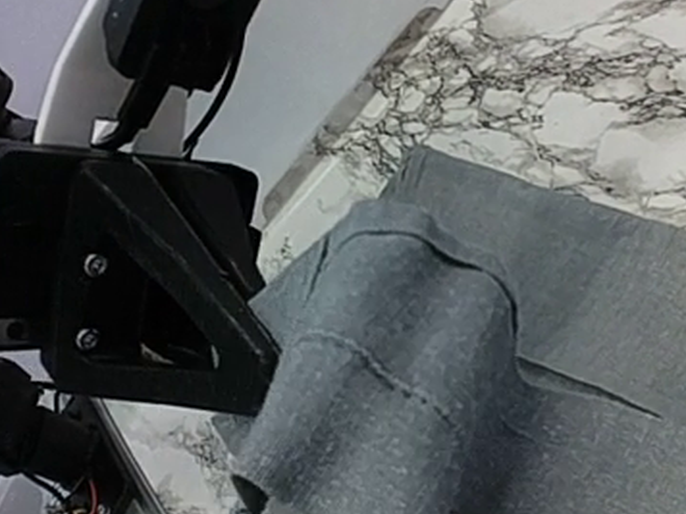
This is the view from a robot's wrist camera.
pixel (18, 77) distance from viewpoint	25 inches.
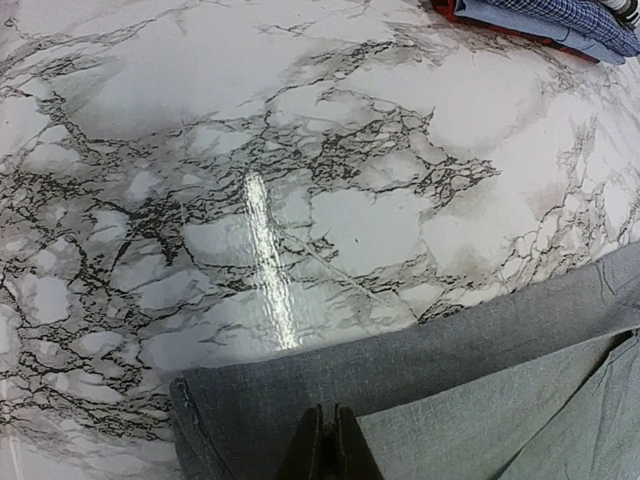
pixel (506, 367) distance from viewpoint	7 inches.
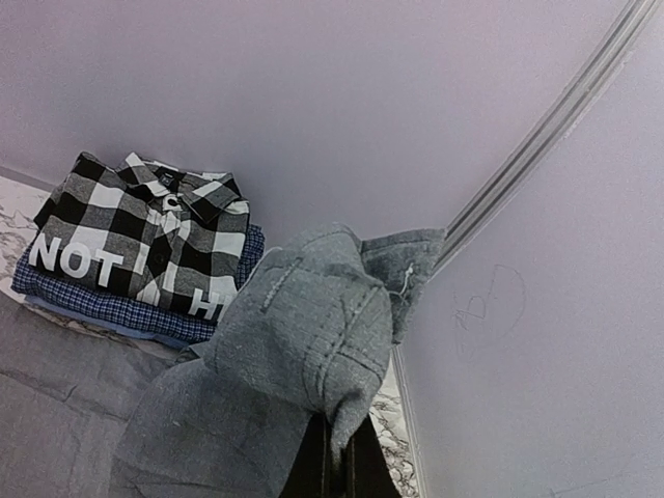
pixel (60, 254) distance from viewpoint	12 inches.
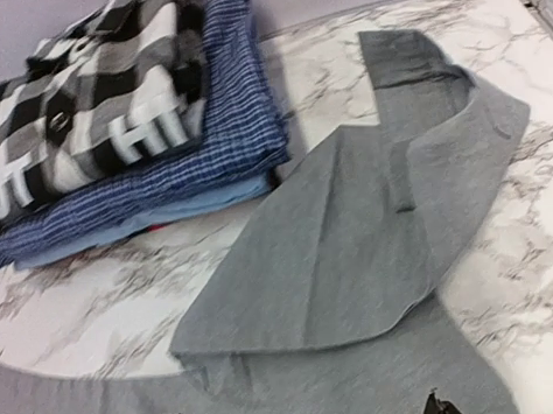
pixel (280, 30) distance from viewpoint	16 inches.
